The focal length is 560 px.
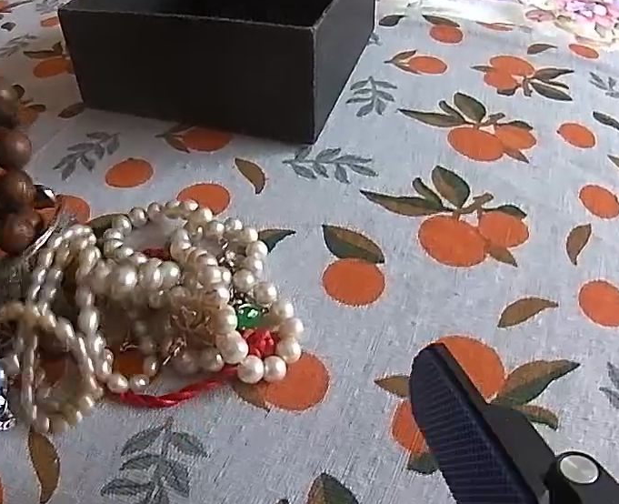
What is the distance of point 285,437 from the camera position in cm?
15.2

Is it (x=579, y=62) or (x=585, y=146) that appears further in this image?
(x=579, y=62)

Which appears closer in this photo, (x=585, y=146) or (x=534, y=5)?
(x=585, y=146)

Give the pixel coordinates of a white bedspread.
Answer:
[526, 317]

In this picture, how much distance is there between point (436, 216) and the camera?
213 mm

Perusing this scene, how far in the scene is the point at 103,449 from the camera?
14.6cm

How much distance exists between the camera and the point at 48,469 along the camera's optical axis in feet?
0.457

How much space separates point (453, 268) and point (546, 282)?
1.42 inches

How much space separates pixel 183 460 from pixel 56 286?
0.066 meters

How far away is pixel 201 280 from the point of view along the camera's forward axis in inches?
6.44

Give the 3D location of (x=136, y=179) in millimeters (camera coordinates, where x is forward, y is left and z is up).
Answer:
(227, 72, 30)

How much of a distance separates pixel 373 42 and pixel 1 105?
225 millimetres

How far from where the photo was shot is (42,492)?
0.441 feet

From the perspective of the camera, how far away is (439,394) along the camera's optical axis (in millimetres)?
106

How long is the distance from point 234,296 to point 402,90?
0.157m

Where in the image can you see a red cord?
(161,401)

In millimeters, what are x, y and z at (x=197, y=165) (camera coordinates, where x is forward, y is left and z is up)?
(234, 47, 37)

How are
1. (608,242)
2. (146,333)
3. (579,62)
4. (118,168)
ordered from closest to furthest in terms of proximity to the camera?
(146,333)
(608,242)
(118,168)
(579,62)

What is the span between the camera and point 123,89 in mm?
250
